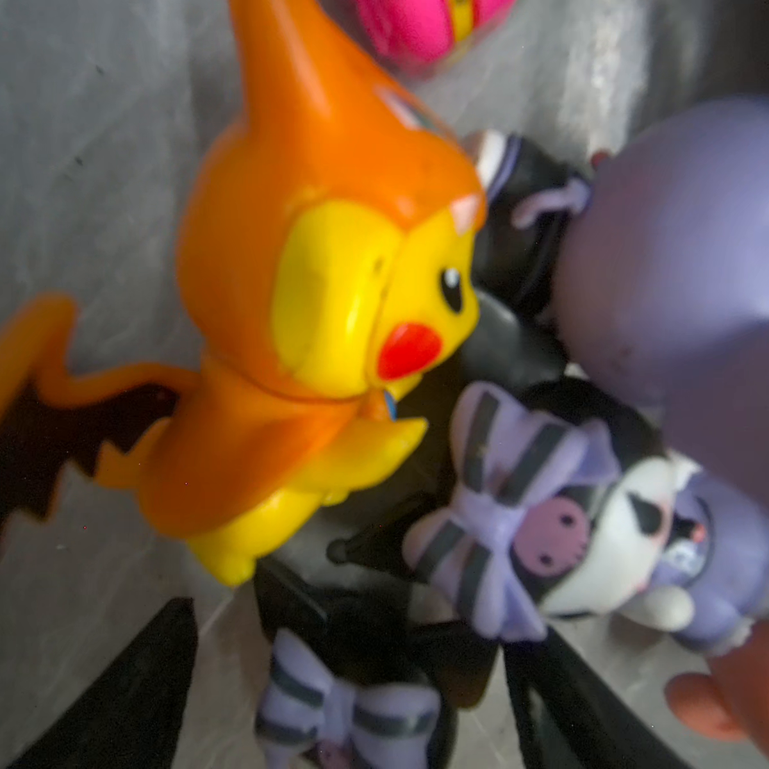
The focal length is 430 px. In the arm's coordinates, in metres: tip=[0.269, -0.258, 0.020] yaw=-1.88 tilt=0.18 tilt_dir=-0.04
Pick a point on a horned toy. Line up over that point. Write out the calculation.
Horned toy: at (336, 706)
Where the gripper would land: (352, 620)
Gap right in the picture ≈ -0.001 m
Gap up in the picture ≈ 0.004 m
Picture right, in the arm's axes = (cos(yaw), sin(yaw)) = (cos(-1.88), sin(-1.88)) = (-0.304, -0.953)
Picture up, in the arm's axes = (-sin(yaw), cos(yaw)) = (0.953, -0.304)
Move = gap right × picture right + gap up × picture up = -0.001 × (-0.304, -0.953) + 0.004 × (0.953, -0.304) = (0.004, 0.000) m
Target = tip + move = (0.269, -0.258) + (0.004, 0.000) = (0.273, -0.258) m
Distance to move = √(0.004² + 0.000²) = 0.004 m
Lined up to begin with (within 0.02 m)? 0.004 < 0.02, so yes
